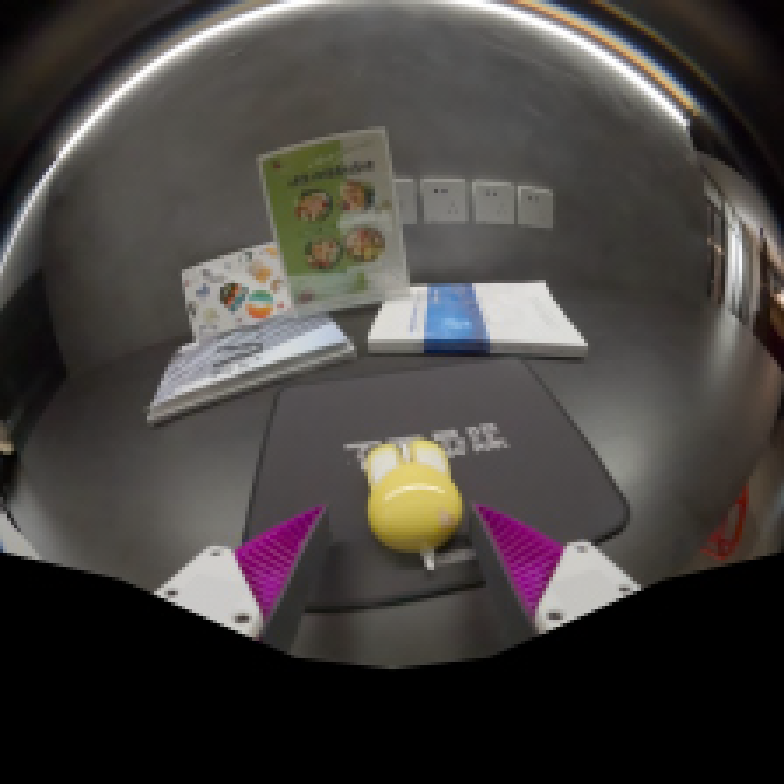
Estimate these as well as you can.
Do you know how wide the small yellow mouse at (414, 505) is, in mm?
54 millimetres
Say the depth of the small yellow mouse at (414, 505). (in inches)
6.6 inches
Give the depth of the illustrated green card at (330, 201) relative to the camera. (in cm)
41.7 centimetres
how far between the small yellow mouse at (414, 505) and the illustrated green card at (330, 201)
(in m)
0.461 metres
